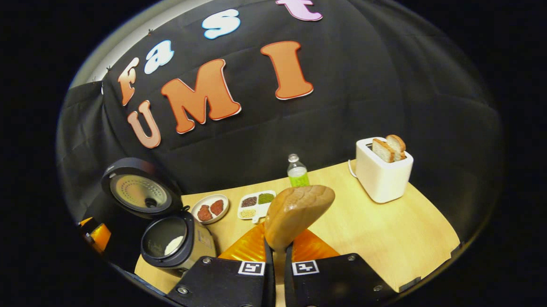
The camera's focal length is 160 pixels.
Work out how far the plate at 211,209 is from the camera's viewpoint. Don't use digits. fifty-eight centimetres
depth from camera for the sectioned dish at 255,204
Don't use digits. fifty-five centimetres
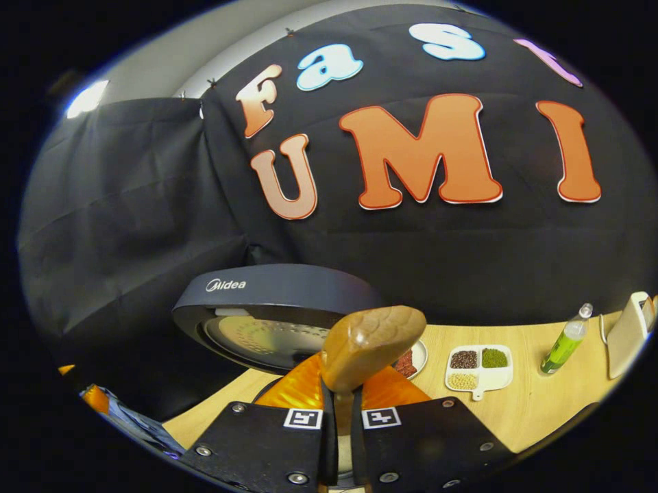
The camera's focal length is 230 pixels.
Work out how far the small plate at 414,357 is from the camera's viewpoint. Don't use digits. forty-three centimetres
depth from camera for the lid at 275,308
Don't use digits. eleven centimetres
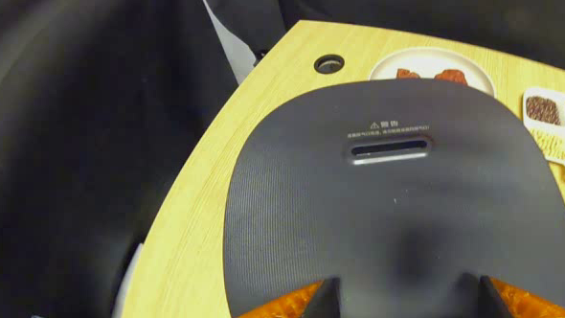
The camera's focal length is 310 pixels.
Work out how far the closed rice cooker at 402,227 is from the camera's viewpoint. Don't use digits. fifteen centimetres
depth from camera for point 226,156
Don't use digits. forty-eight centimetres
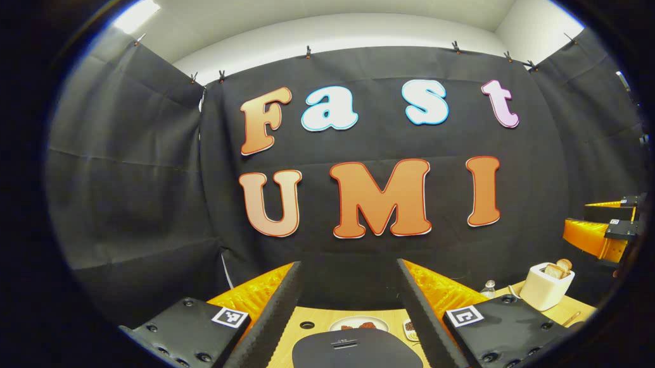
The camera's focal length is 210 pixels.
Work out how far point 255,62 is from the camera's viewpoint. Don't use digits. one hundred one centimetres
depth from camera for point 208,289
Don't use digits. seventy-three centimetres
